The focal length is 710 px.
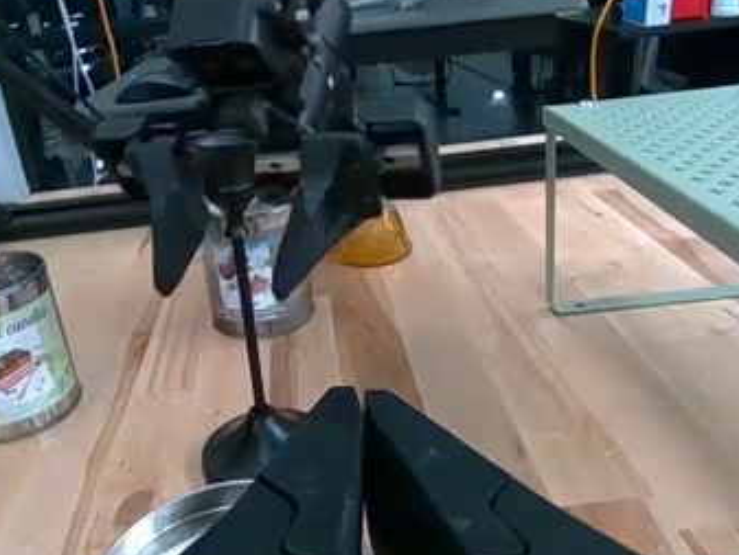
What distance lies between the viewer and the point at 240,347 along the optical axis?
48.0cm

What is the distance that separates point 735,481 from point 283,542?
33.2cm

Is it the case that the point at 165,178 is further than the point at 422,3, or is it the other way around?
the point at 422,3

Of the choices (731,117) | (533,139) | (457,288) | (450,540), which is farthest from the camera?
(533,139)

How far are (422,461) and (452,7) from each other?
117.7cm

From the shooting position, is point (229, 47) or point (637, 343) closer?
point (229, 47)

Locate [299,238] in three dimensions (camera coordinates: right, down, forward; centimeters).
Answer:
(-3.3, -1.8, 32.9)

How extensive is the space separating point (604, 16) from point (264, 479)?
101.37 inches

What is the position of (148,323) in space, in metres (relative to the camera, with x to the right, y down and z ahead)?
(-0.168, 0.035, 0.526)

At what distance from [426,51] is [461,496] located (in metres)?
1.043

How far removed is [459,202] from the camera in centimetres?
72.0

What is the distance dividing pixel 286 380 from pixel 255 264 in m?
0.082

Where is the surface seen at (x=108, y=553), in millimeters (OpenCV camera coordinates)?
(-118, 124, 307)

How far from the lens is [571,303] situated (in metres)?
0.506

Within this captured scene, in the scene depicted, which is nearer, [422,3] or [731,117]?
[731,117]

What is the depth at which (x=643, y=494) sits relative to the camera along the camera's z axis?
0.331 m

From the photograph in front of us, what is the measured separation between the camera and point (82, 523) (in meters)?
0.330

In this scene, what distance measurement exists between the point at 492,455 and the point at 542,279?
0.213m

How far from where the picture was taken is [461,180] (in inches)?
30.49

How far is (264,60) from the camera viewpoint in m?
0.326

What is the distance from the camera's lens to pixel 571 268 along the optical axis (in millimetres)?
558

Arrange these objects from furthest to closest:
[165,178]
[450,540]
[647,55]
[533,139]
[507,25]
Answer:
1. [647,55]
2. [507,25]
3. [533,139]
4. [165,178]
5. [450,540]

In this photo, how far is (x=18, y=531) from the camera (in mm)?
326
